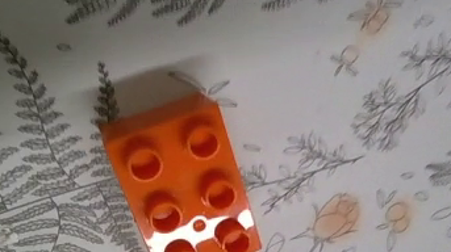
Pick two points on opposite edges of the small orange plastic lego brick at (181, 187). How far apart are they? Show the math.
Actual size ≈ 3.1 cm
Opposite edges: (131, 208), (236, 165)
Size in pixels = √((236 - 131)² + (208 - 165)²) = 113 px
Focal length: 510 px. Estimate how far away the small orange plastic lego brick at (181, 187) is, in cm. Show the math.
Depth = focal length · actual size / size in pixels = 510 · 3.1 / 113 = 14.0 cm
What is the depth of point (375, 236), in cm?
19.7
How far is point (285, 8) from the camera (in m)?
0.154
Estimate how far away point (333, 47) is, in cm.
16.4
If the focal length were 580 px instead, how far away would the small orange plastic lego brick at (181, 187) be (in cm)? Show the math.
Depth = focal length · actual size / size in pixels = 580 · 3.1 / 113 = 15.9 cm
